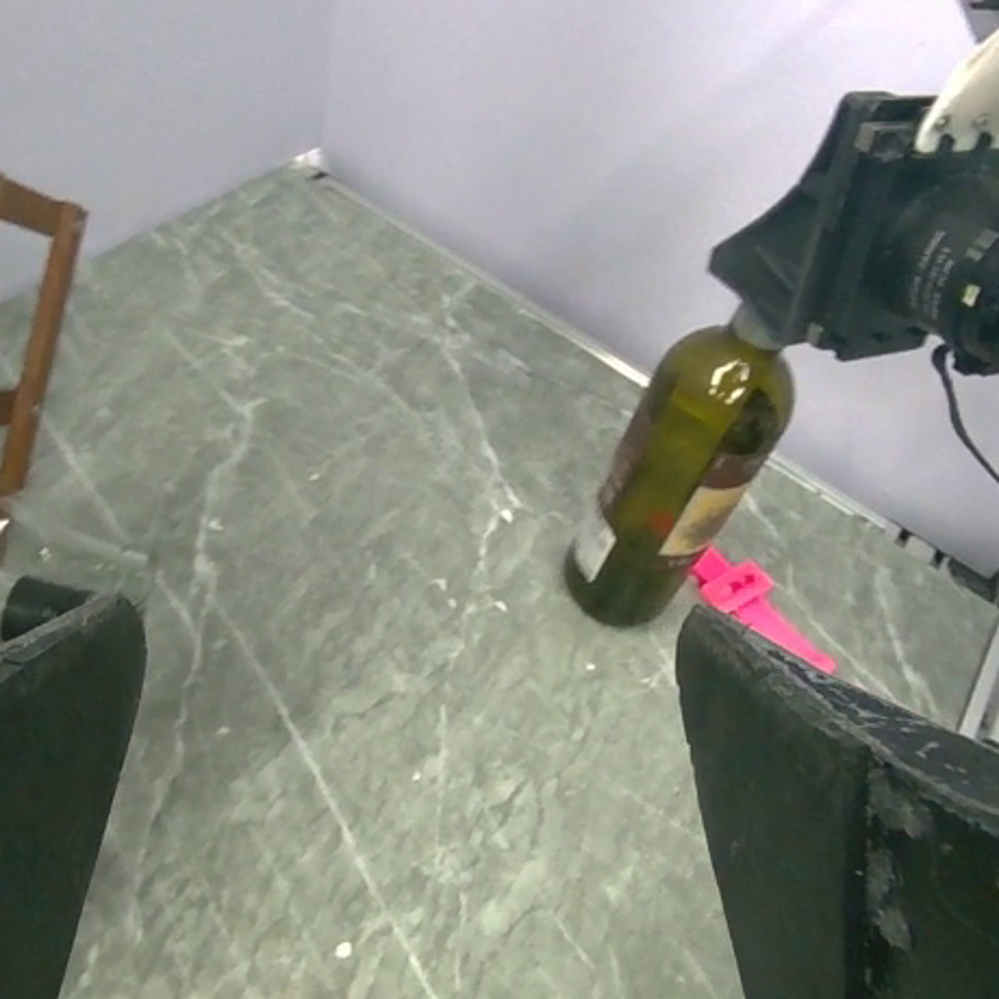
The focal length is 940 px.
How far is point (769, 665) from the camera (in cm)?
11.4
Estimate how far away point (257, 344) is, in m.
0.71
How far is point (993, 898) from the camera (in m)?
0.07
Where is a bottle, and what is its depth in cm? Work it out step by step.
Location: (713, 413)
Endpoints: (623, 436), (738, 503)
Apparent size = √((738 − 623)² + (503 − 436)²) = 133 px
Physical size ≈ 7.2 cm
Distance = focal length × physical size ÷ apparent size = 940 × 7.2 ÷ 133 = 50.9 cm
